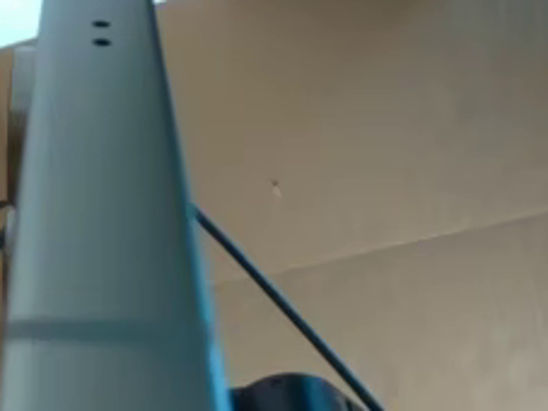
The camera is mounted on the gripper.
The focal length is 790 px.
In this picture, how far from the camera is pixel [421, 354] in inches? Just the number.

43.5

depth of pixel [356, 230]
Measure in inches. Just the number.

43.7

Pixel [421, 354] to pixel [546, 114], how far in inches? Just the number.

13.8

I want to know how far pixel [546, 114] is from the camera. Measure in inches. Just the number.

44.1

